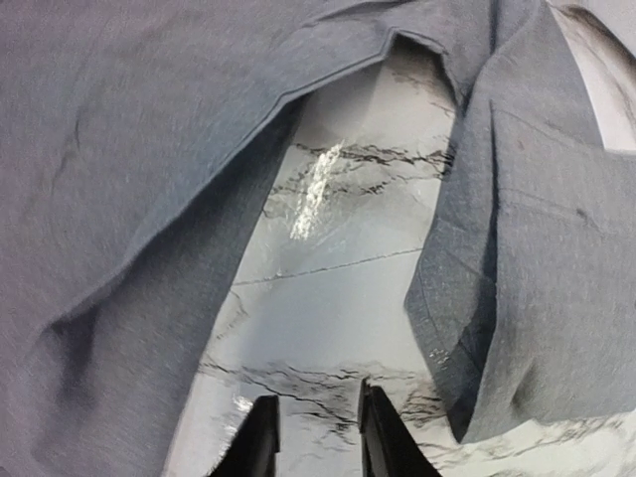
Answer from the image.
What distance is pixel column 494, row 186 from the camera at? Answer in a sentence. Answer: Pixel column 494, row 186 appears at a camera distance of 12.0 centimetres.
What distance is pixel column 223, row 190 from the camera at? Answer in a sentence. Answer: Pixel column 223, row 190 appears at a camera distance of 14.3 centimetres.
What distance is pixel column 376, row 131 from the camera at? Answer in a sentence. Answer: Pixel column 376, row 131 appears at a camera distance of 14.9 centimetres.
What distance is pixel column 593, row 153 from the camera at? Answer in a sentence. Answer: Pixel column 593, row 153 appears at a camera distance of 13.4 centimetres.
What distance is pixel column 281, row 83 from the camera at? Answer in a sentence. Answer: Pixel column 281, row 83 appears at a camera distance of 11.3 centimetres.
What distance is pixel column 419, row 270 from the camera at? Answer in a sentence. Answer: Pixel column 419, row 270 appears at a camera distance of 14.6 centimetres.
